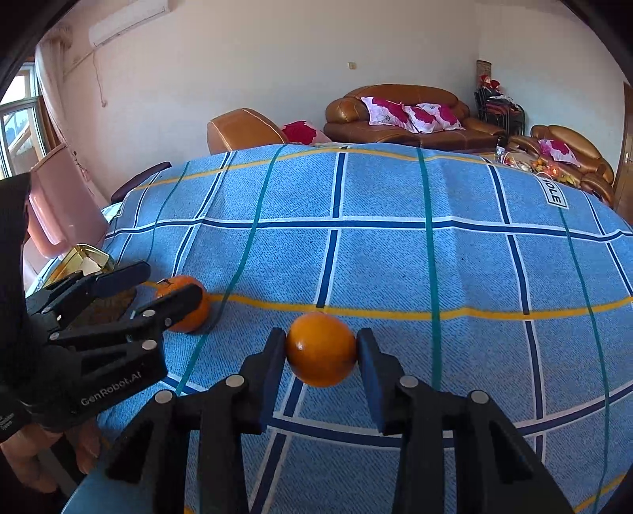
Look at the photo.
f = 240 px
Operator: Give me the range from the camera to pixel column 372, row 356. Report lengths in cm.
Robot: Close to 8.8 cm.
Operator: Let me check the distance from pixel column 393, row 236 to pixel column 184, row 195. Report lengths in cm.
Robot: It comes to 25.5 cm.
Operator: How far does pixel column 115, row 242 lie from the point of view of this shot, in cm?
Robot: 29.2 cm, roughly.
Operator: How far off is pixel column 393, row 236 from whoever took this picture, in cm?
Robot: About 18.5 cm.
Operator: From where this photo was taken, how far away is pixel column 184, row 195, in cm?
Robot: I'd say 26.7 cm.
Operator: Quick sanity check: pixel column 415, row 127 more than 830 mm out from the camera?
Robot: yes
